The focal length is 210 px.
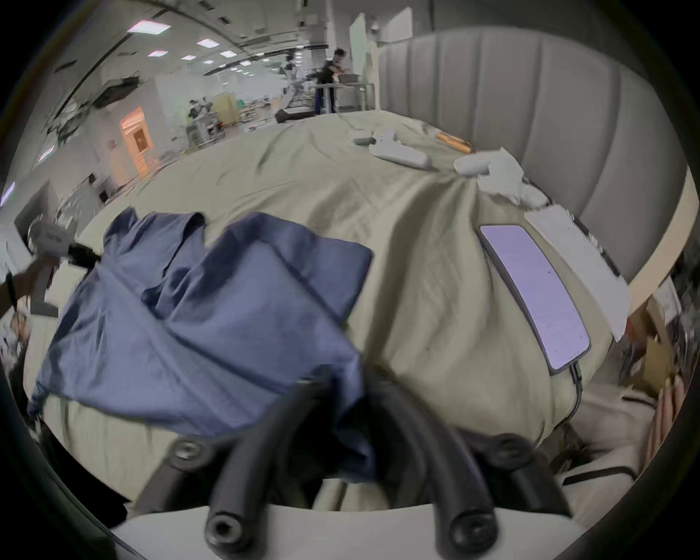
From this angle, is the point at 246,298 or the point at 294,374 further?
the point at 246,298

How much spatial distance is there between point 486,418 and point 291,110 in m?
4.226

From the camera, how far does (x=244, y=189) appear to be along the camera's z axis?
0.900ft

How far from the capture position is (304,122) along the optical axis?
648mm

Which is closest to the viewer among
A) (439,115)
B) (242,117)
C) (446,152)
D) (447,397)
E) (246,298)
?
(447,397)

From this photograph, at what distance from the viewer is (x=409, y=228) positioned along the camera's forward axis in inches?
7.45

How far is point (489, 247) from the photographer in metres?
0.173

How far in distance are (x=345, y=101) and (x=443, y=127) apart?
526.8cm

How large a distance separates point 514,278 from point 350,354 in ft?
0.523

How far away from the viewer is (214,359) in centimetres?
11.0

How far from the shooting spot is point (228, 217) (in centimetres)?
22.6

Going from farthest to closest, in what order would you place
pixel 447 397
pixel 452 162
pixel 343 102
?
pixel 343 102 > pixel 452 162 > pixel 447 397

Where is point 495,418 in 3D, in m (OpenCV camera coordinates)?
(0.090, 0.086, 0.088)

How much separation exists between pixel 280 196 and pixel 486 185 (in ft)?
0.954

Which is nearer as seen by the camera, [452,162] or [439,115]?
[452,162]

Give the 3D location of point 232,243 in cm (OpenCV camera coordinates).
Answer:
(-10.5, -3.3, 16.2)

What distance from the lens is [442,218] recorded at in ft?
0.667

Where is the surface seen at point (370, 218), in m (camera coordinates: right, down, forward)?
(0.020, -0.062, 0.203)

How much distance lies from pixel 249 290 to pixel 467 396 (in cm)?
16.2

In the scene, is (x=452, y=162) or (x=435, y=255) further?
(x=452, y=162)

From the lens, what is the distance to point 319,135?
455 mm

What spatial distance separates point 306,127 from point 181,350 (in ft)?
2.317

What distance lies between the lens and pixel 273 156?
14.30 inches
